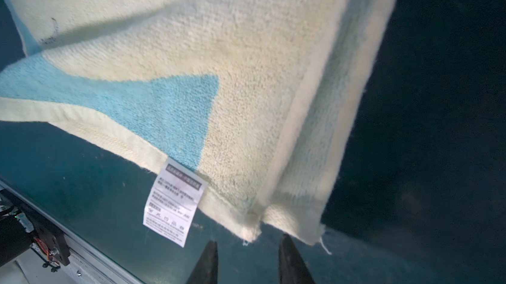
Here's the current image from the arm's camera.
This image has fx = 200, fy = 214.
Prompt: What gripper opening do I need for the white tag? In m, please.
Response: Probably around 0.030 m.

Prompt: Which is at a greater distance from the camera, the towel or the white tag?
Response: The white tag, I'd say.

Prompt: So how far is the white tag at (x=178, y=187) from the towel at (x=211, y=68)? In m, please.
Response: 0.068 m

